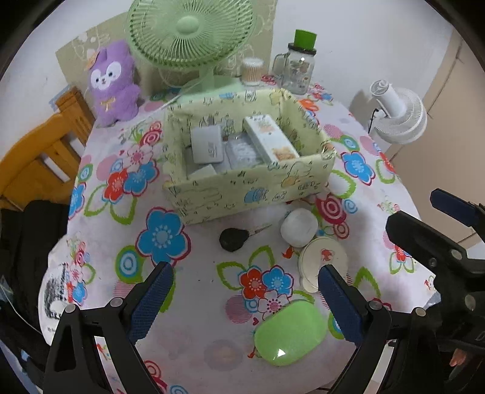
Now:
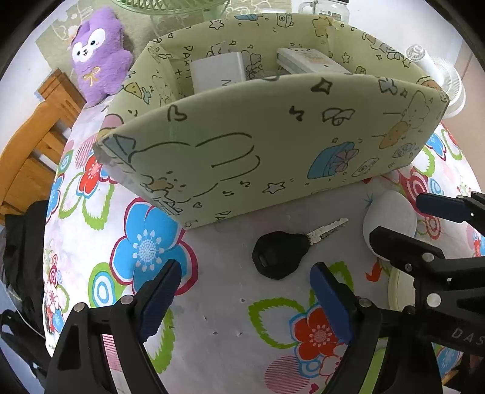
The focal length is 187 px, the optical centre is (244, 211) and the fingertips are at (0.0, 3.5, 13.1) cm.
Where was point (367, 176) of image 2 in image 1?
[286, 200]
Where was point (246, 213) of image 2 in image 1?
[217, 218]
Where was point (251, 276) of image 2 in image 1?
[218, 250]
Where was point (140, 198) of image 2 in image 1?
[160, 207]
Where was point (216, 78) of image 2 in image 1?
[205, 141]
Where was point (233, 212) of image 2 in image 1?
[211, 217]
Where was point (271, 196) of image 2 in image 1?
[229, 210]
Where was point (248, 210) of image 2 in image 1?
[218, 216]
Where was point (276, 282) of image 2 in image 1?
[231, 253]
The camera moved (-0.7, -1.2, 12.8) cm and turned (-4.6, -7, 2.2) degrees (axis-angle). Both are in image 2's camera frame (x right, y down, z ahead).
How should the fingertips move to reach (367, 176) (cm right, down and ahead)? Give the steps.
Same point in image 1: (286, 200)
Lens distortion: too large to triangulate
Depth ≈ 12.0 cm
Right of the camera ≈ 9.5 cm
Down from the camera ≈ -2.7 cm
From the fingertips = (right, down, depth) - fingertips = (9.5, -2.7, 12.0) - (0.0, 3.5, 13.1) = (9.5, -6.2, -1.1) cm
Between the fingers? no
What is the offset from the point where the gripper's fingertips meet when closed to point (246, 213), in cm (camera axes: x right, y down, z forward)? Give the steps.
Same point in image 1: (217, 218)
Lens distortion: small
With the camera's turn undone = (217, 218) rotated by (4.6, 7, -2.2) degrees = (240, 204)
Shift in y = 204 - 213 = -9 px, too small to triangulate
Depth ≈ 13.5 cm
Right of the camera = (x - centre x) * depth / focal length = (246 - 244) * 13.5 / 187 = 0.1 cm
Down from the camera = (y - centre y) * depth / focal length = (213 - 211) * 13.5 / 187 = 0.1 cm
From the fingertips = (right, down, depth) - fingertips = (0.1, 0.1, 13.5) - (0.0, 3.5, 13.1) = (0.1, -3.4, 0.4) cm
Between the fingers? no
